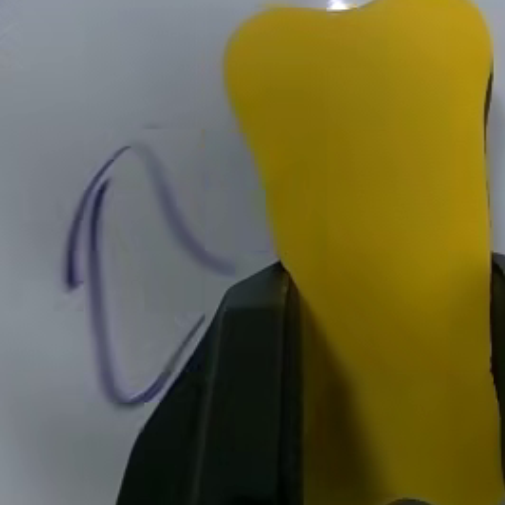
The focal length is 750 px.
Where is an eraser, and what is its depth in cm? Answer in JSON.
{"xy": [374, 202], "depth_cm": 9.1}
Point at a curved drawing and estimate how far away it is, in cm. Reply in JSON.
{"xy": [97, 304], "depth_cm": 12.6}
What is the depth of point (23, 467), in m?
0.124
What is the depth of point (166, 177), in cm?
12.7
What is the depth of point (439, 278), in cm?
9.1
